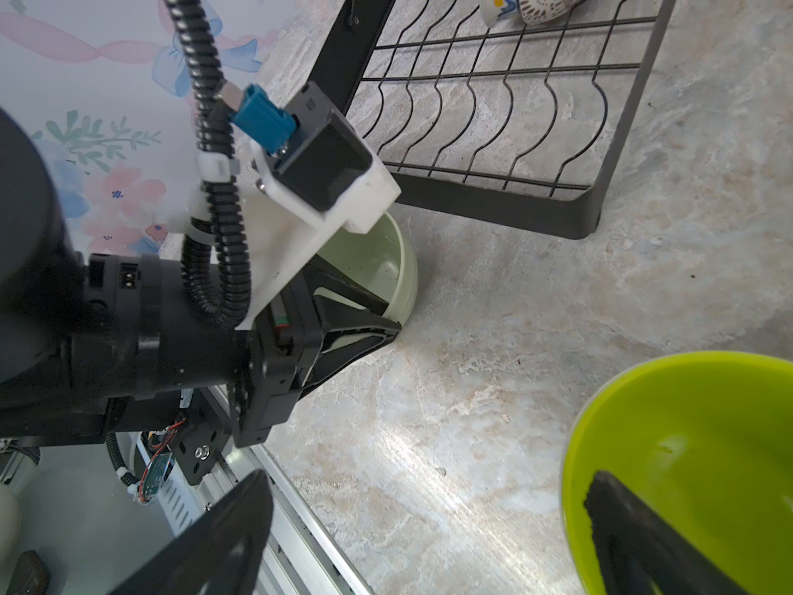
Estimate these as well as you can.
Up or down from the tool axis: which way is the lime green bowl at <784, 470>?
You'd move down.
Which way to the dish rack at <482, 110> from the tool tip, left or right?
From what I can see, right.
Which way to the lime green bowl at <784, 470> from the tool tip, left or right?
From what I can see, right.
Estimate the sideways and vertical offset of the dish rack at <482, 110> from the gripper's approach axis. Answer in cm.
Shift 4.3 centimetres right and 9.5 centimetres up.
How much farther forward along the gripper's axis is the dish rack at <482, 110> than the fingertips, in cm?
The dish rack at <482, 110>: 29.1 centimetres.
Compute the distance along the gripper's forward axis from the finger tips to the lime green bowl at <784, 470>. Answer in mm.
43 millimetres in the pointing direction.
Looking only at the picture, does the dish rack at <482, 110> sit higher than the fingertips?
Yes.
